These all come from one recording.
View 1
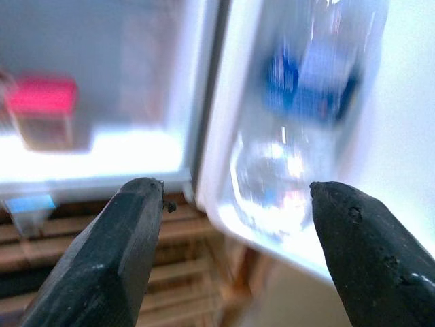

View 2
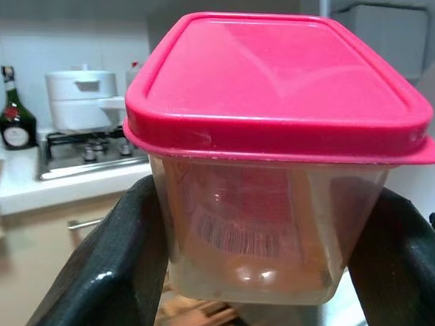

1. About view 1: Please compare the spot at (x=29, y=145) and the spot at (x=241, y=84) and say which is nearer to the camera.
spot at (x=241, y=84)
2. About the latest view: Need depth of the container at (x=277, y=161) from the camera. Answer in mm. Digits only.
58
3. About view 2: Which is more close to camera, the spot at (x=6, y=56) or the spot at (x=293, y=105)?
spot at (x=293, y=105)
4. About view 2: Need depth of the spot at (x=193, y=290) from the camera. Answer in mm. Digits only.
99
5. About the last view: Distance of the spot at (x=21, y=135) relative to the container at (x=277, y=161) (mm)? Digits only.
1040
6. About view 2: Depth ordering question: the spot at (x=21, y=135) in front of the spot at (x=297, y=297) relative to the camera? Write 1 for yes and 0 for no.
0
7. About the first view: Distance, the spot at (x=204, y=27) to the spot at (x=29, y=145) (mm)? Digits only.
273
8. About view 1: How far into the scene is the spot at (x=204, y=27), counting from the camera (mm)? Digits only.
303
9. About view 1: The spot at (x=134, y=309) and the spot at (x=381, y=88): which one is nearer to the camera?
spot at (x=134, y=309)
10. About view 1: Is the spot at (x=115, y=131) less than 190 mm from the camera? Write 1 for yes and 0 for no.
0
